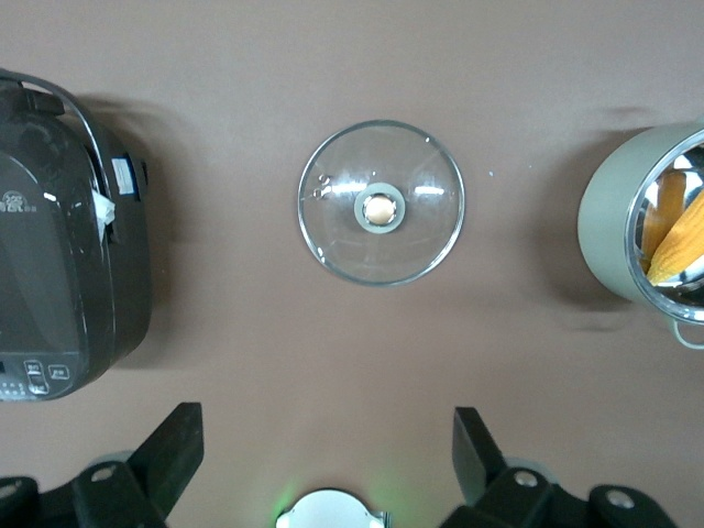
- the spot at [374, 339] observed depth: 0.669 m
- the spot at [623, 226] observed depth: 0.490 m
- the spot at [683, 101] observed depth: 0.578 m
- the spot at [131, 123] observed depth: 0.606 m
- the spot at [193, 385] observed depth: 0.697 m
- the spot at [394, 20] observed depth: 0.567 m
